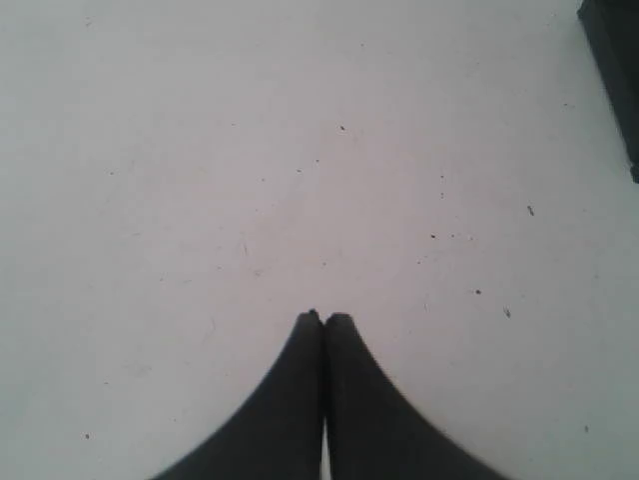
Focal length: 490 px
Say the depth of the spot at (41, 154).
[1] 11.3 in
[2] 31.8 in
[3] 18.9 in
[1] 11.3 in
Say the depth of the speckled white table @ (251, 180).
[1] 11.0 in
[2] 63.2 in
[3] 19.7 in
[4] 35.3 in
[1] 11.0 in
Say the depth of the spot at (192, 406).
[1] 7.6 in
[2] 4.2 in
[1] 7.6 in
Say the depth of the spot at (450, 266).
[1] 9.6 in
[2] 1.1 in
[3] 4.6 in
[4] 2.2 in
[1] 9.6 in
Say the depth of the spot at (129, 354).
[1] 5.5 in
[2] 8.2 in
[2] 8.2 in
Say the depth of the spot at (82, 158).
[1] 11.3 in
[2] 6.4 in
[1] 11.3 in
